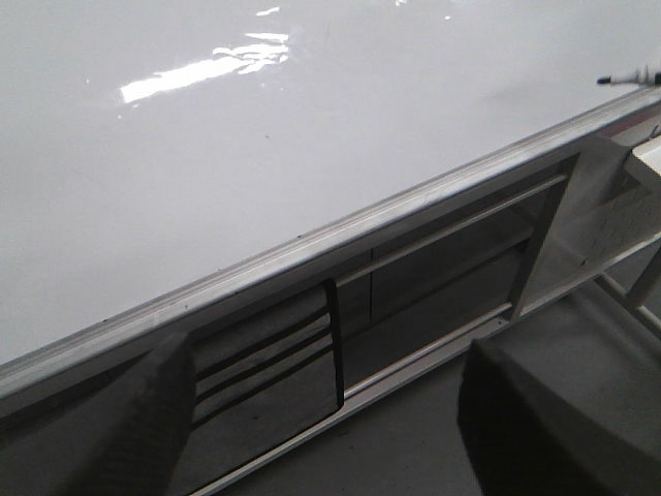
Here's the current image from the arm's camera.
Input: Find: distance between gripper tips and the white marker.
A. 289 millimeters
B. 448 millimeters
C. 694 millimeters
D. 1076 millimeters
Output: A
